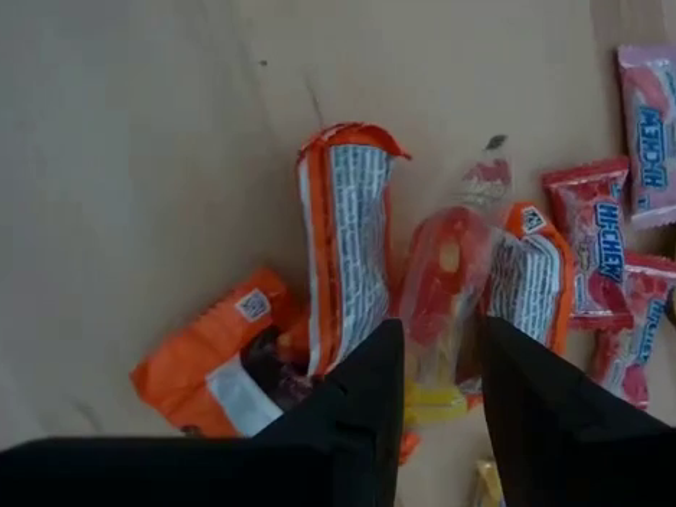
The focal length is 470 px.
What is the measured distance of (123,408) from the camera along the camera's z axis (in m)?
0.15

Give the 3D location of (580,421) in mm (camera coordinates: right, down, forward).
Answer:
(31, 22, 57)

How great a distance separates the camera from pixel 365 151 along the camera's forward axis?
12.5 centimetres

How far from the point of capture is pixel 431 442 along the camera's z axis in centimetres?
16.4

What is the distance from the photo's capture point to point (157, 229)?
14.0 centimetres

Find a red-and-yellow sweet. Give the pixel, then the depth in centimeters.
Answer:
[438, 288], 12.8 centimeters

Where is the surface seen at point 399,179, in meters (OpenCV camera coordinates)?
(0.020, -0.023, 0.146)

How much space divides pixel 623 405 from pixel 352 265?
76 millimetres

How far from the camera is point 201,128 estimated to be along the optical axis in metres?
0.14

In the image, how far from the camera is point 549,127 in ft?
0.49

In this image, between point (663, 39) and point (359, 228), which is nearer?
point (359, 228)

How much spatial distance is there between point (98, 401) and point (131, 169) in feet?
0.23

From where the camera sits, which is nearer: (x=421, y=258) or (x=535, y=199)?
(x=421, y=258)

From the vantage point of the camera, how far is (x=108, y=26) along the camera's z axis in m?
0.13

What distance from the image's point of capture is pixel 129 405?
0.486 ft

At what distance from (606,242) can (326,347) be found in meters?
0.10

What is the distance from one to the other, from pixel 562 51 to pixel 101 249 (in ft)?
0.51
